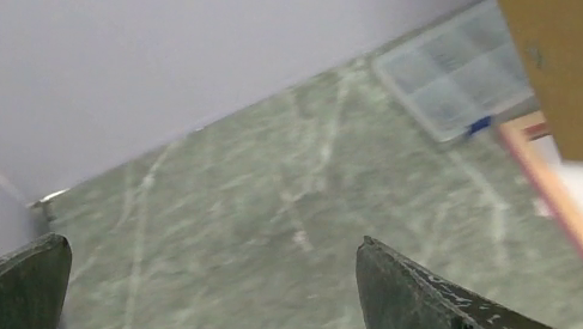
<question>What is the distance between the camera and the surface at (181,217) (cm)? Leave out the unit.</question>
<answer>59.9</answer>
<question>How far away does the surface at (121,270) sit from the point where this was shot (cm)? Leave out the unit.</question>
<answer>57.3</answer>
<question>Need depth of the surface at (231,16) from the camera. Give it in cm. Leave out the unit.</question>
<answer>57.3</answer>
